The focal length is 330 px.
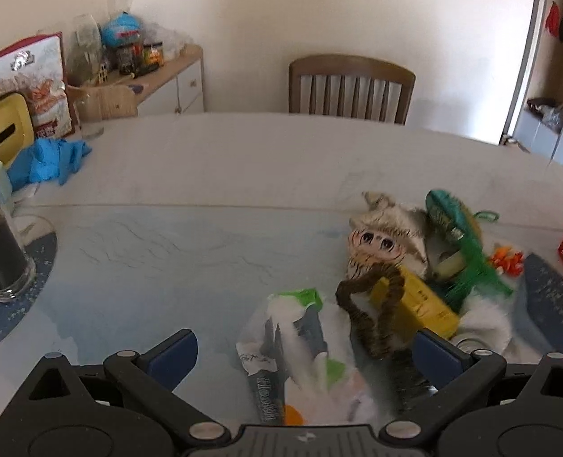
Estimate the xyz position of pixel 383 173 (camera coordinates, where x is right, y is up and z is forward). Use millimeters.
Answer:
(145, 81, 465)

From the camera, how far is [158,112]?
796mm

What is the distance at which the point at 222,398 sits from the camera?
0.207 metres

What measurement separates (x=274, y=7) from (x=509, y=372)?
4.102ft

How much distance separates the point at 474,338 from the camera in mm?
230

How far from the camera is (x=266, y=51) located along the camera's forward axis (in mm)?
1114

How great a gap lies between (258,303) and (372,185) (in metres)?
0.243

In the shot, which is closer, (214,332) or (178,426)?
(178,426)

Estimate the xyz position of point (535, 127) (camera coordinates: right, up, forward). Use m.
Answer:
(2.105, 0.905, 2.140)

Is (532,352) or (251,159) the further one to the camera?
(251,159)

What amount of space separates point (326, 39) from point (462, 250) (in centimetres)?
106.0

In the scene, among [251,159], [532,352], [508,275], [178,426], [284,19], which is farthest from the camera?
[284,19]

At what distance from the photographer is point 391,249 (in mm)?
290

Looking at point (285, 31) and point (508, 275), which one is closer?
point (508, 275)

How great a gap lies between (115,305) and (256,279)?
0.430ft

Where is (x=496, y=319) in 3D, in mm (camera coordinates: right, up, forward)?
(184, -76, 238)

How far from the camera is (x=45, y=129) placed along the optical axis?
0.533 m

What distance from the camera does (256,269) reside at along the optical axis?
0.308 metres

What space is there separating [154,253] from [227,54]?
104.3 centimetres

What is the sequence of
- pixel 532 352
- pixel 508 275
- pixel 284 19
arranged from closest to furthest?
pixel 532 352 < pixel 508 275 < pixel 284 19

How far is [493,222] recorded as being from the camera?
38.5 centimetres

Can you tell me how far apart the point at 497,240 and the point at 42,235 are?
0.564 metres

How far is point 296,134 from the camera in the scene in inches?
21.85
